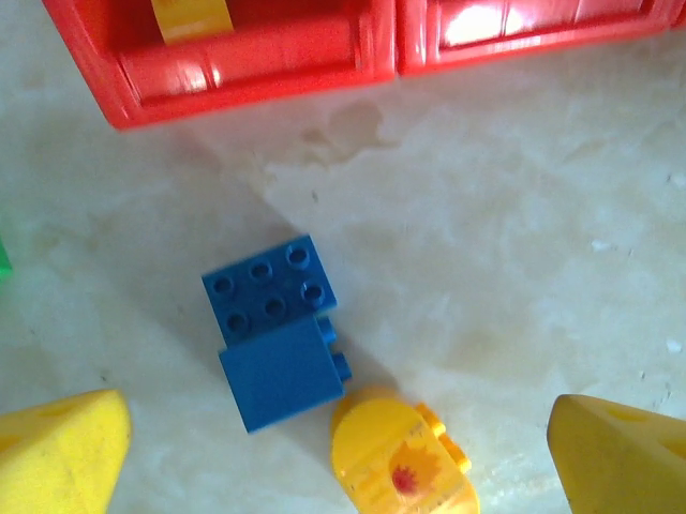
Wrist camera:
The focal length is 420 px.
If I'm looking into the lens and want the yellow lego at (x=402, y=466) moved next to the blue lego at (x=273, y=333), do I move it to my left or right?
right
If I want a cropped picture showing the blue lego at (x=273, y=333) without the yellow lego at (x=402, y=466), should I cut from the right or left side?
right
